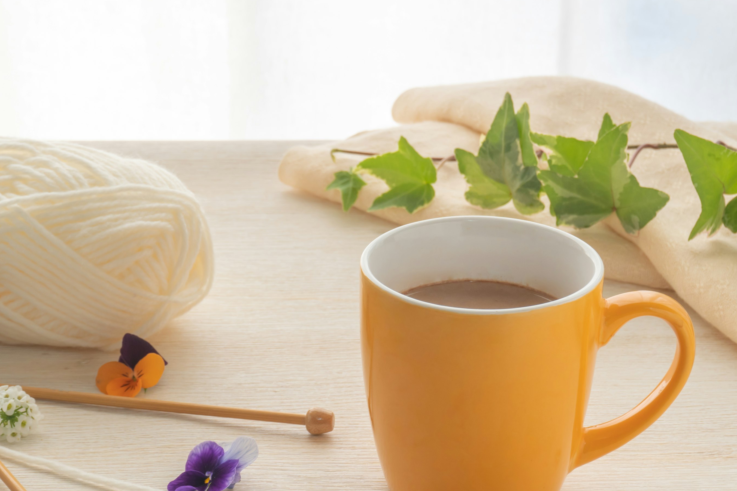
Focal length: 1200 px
[INFO] the mug handle at pixel column 661, row 392 width: 31 mm
[INFO] the mug handle at pixel column 661, row 392 estimated length: 62 mm
[INFO] the white rim of mug at pixel column 487, row 311 length: 78 mm
[INFO] farther from viewpoint the wooden knitting needle at pixel column 146, row 403 vs the mug handle at pixel column 661, row 392: the wooden knitting needle
[INFO] the white rim of mug at pixel column 487, row 311 distance from viewpoint: 365 mm
